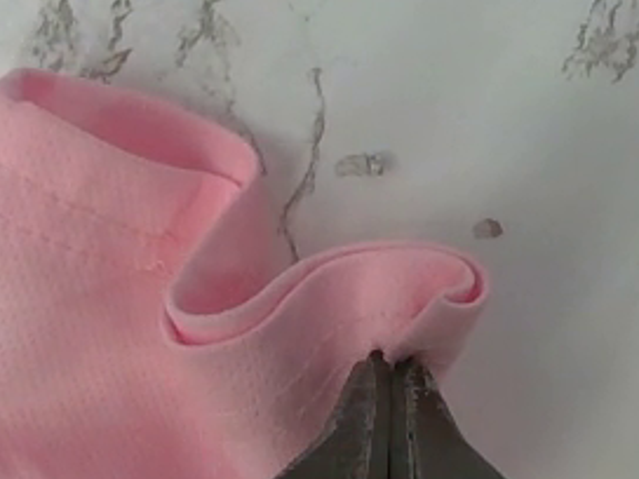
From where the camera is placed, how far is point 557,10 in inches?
6.40

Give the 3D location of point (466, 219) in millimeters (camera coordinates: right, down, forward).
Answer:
(27, -4, 169)

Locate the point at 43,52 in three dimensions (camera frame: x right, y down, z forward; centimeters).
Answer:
(-4.7, -3.2, 16.2)

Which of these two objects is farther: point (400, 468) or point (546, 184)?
point (546, 184)

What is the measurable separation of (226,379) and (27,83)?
5.9 cm

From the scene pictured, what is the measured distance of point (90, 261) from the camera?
0.156 m

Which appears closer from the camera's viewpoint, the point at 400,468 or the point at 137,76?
the point at 400,468

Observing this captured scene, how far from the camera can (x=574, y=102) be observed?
165 millimetres

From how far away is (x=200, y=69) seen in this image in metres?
0.163

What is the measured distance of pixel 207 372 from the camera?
15.1cm

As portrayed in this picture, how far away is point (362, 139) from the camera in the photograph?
16.6 centimetres

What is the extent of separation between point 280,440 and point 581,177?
73 millimetres

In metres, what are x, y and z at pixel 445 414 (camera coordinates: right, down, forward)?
(0.016, 0.023, 0.117)

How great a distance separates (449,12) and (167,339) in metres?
0.075

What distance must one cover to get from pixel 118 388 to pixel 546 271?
0.080m

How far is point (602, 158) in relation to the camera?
0.167 meters

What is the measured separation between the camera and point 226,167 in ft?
0.528

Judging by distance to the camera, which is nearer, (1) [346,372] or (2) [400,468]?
(2) [400,468]

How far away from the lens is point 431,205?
0.551 feet
